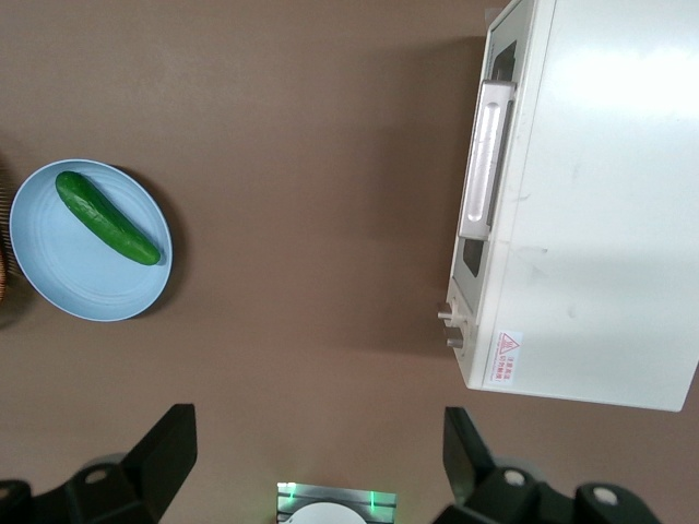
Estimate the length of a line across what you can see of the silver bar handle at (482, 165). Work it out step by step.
Actual span ≈ 13.2 cm
Edges: (470, 239), (498, 81)
Span in pixels = √((498 - 470)² + (239 - 81)²) = 160 px
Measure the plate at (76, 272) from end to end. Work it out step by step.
Actual span ≈ 22.4 cm
Edges: (28, 177), (152, 302)
Span in pixels = √((152 - 28)² + (302 - 177)²) = 176 px
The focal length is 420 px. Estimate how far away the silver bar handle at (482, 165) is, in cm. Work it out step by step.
Distance = focal length · actual span / span in pixels = 420 · 13.2 / 160 = 34.6 cm
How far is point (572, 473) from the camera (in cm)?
65.6
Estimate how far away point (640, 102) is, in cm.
31.8
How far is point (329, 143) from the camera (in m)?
0.540
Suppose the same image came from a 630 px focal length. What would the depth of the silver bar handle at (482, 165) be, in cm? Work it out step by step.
Distance = focal length · actual span / span in pixels = 630 · 13.2 / 160 = 52.0 cm
